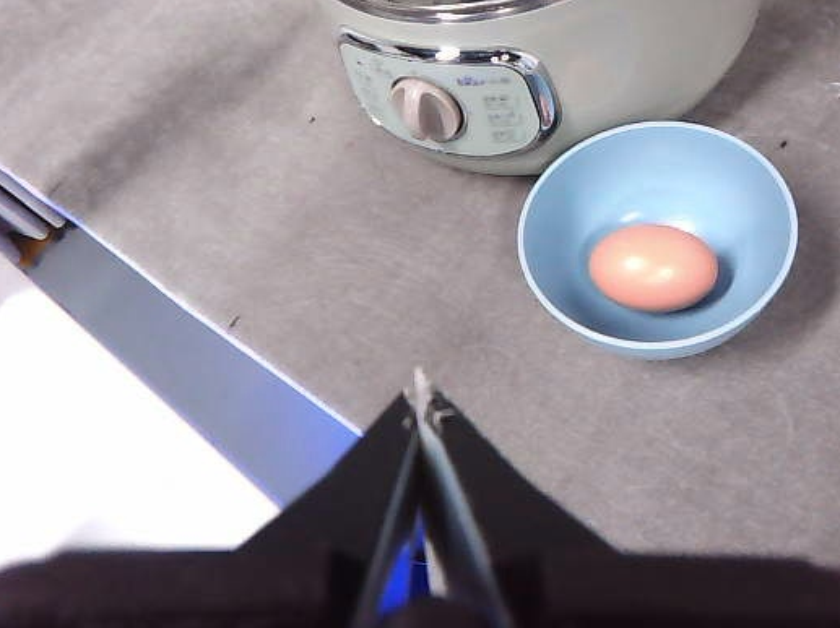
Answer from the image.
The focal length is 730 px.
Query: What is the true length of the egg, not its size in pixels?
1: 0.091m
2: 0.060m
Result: 2
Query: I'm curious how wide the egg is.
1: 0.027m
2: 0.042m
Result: 2
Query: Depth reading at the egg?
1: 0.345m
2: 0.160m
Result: 1
